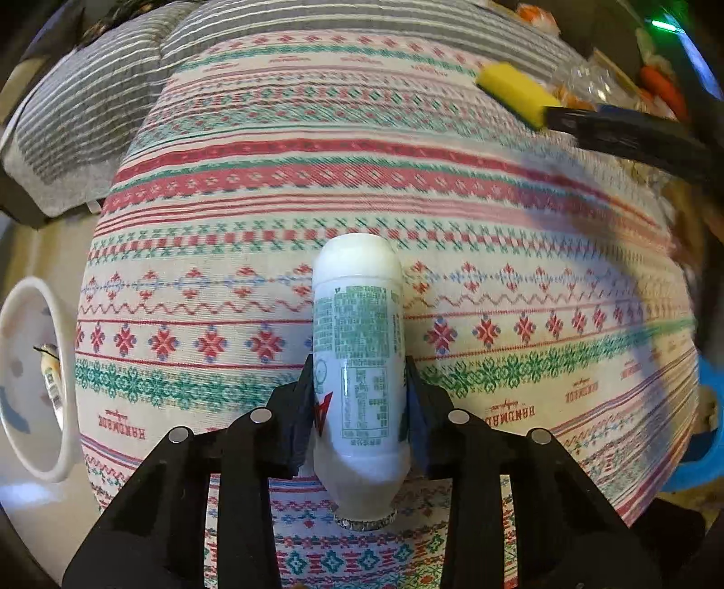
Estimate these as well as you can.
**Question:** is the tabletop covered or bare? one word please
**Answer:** covered

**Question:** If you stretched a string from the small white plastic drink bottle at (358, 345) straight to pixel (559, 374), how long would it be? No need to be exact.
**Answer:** 13 cm

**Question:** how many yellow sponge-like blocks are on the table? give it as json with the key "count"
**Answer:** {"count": 1}

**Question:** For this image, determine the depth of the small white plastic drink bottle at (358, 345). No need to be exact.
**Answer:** 10 cm

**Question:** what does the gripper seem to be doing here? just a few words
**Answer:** grasping a white bottle

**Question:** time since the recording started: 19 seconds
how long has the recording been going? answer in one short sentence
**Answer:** it's been going for 19 seconds.

